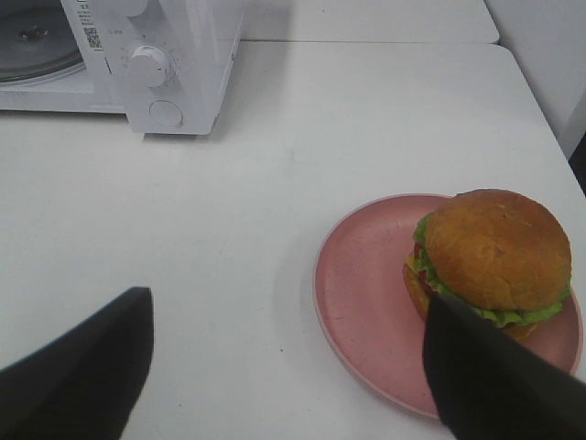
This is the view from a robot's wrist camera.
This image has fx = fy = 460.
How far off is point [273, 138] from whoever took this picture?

544 millimeters

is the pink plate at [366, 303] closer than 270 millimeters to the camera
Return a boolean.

False

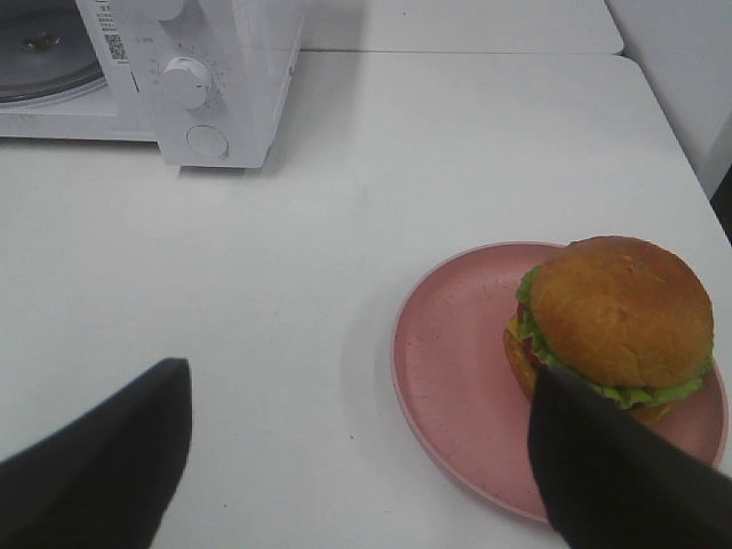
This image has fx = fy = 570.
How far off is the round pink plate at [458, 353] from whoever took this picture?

396 millimeters

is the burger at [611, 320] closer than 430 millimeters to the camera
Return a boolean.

True

